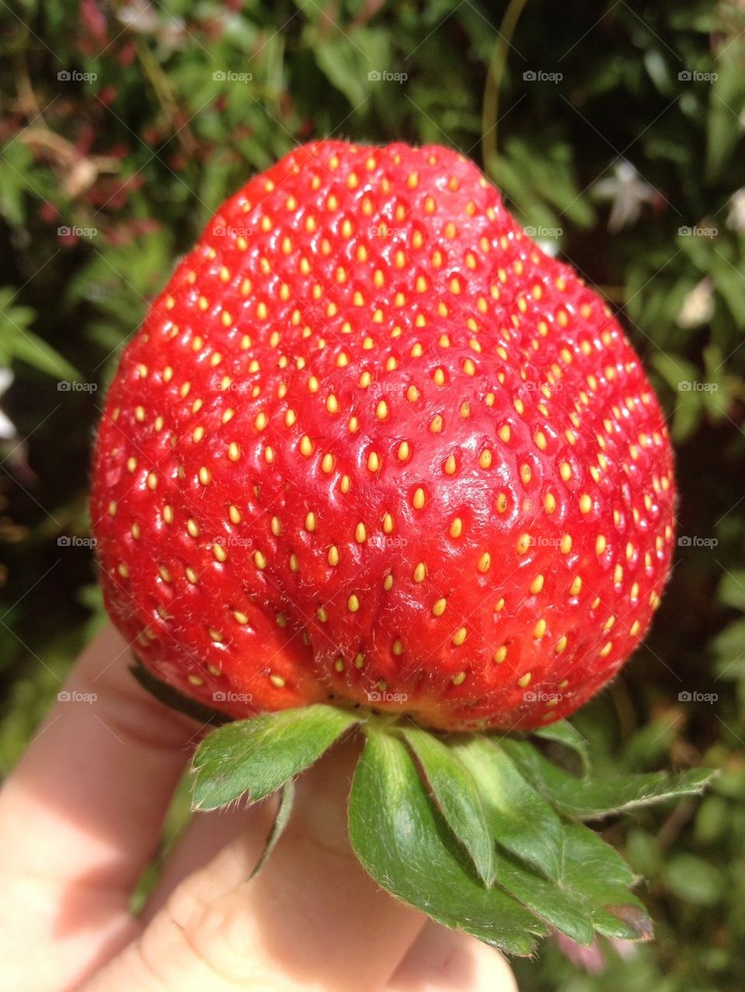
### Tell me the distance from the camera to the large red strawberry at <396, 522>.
From the lens, the large red strawberry at <396, 522> is about 9.7 cm away.

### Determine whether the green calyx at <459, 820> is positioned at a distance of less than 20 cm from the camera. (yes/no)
yes

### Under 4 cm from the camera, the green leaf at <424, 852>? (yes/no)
no

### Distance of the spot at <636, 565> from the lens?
By my estimate, the spot at <636, 565> is 10.9 cm from the camera.

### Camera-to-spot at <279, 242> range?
In camera coordinates, the spot at <279, 242> has a depth of 10.9 cm.

